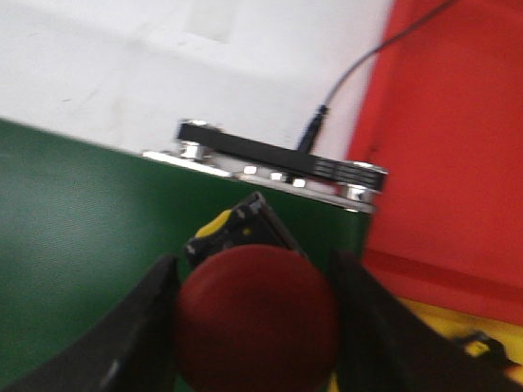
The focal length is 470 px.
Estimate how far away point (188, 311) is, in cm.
9.2
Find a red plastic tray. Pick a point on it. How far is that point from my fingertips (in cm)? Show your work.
Where the fingertips would meet: at (263, 291), depth ≈ 11.7 cm
Red plastic tray: at (459, 112), depth ≈ 33.9 cm
Ahead = object depth − fingertip depth = 33.9 − 11.7 = 22.2 cm
Right of the fingertips ≈ 14.7 cm
Down from the fingertips ≈ -6.8 cm
Straight-line distance = √(ahead² + right² + down²) = √(22.2² + 14.7² + (-6.8)²) = 27.5 cm
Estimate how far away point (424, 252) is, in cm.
32.5
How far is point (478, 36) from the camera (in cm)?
34.5
